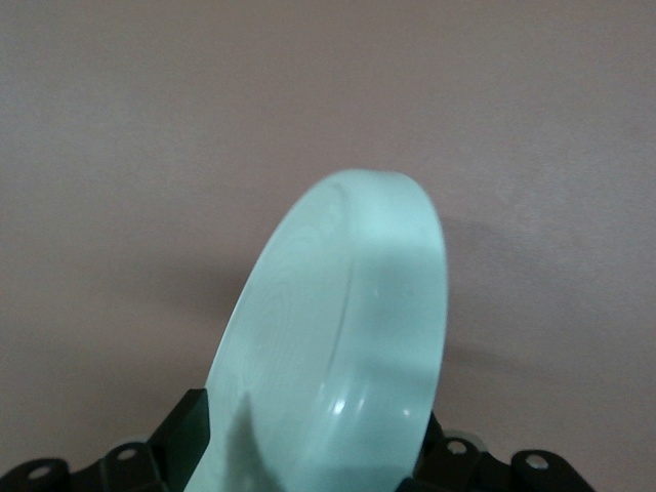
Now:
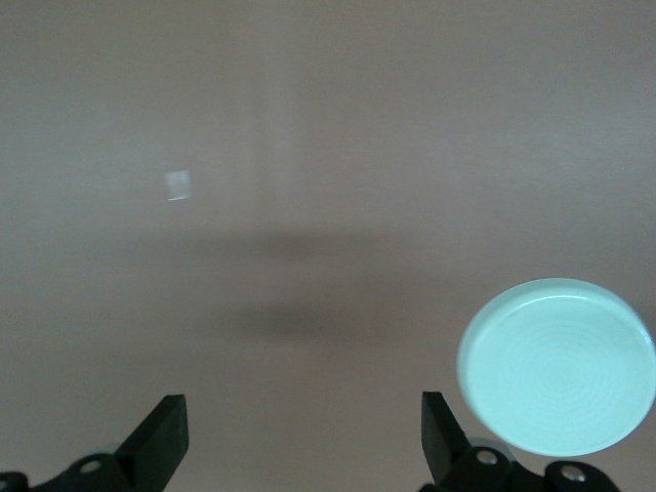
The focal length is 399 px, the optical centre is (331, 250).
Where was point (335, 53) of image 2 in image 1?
out of view
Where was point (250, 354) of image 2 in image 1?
out of view
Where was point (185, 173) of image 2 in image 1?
out of view
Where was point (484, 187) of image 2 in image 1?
[263, 67]
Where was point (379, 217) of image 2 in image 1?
[127, 92]
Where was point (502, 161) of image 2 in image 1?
[293, 34]
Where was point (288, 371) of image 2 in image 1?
out of view
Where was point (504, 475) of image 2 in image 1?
on the gripper
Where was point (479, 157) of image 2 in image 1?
[263, 24]
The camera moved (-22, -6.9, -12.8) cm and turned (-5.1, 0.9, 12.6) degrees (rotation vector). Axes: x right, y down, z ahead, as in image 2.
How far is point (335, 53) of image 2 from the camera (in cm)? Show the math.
Same point in image 1: out of view, so can't triangulate
Depth ≈ 38.0 cm
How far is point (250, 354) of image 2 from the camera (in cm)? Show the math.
Same point in image 1: out of view, so can't triangulate
Depth ≈ 43.9 cm
